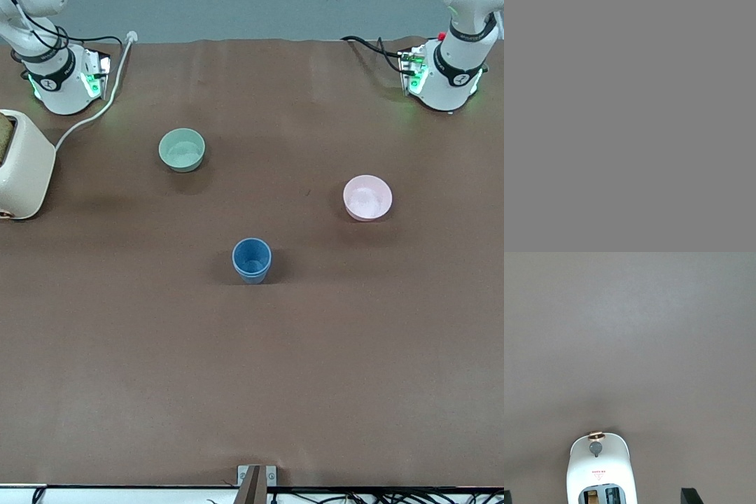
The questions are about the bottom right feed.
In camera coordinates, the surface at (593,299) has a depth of 64.0 cm.
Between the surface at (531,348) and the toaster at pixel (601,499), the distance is 35.9 cm.
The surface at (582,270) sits 63.1 cm from the camera.
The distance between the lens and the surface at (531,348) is 64.1 cm.
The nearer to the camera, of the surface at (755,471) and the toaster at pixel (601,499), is the toaster at pixel (601,499).
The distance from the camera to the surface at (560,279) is 63.0 cm.
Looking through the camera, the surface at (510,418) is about 65.4 cm away.
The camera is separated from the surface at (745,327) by 67.4 cm.
